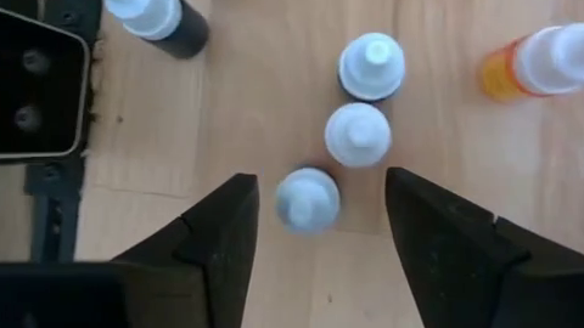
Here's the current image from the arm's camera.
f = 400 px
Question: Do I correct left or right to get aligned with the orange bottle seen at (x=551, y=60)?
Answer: Right.

